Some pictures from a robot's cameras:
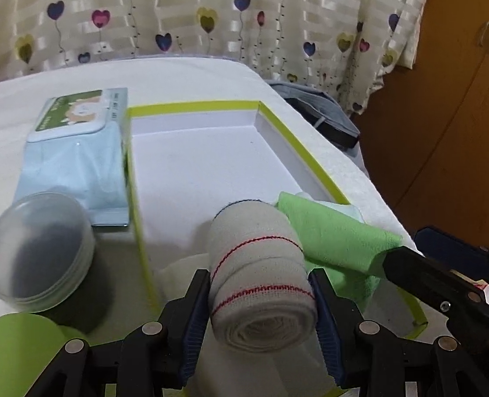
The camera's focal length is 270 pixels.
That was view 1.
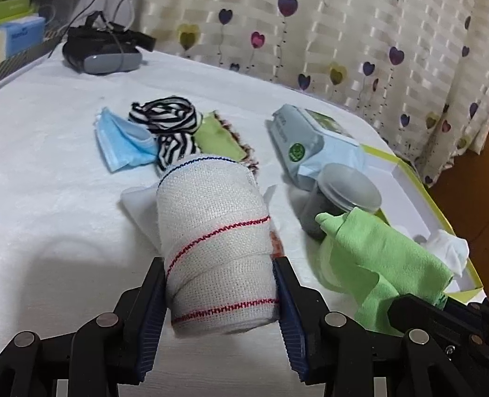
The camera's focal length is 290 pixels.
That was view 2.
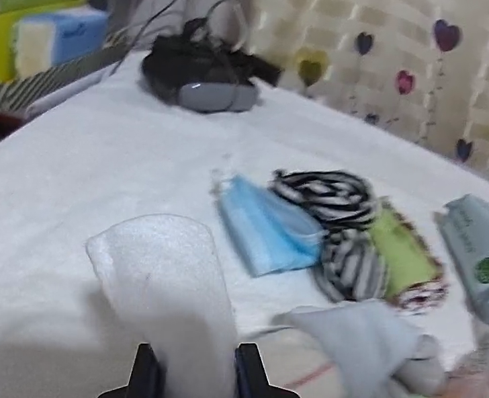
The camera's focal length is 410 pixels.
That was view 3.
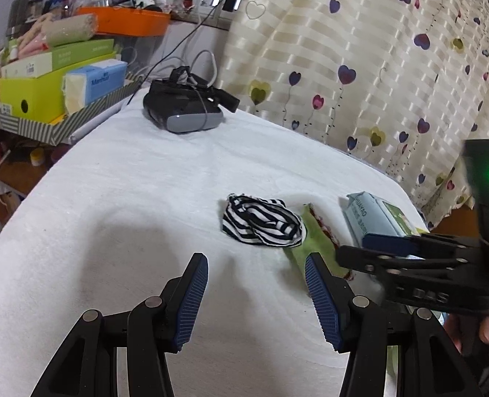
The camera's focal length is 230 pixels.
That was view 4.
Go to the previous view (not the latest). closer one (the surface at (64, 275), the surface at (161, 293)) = the surface at (161, 293)
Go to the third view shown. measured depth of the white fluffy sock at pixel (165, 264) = 12.3 cm
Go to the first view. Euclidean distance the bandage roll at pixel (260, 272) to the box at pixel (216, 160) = 17.8 cm
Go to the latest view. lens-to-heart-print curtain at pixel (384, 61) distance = 49.1 cm
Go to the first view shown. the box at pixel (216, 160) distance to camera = 26.0 cm
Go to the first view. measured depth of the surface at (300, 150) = 25.0 cm
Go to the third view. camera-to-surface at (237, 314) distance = 23.5 cm
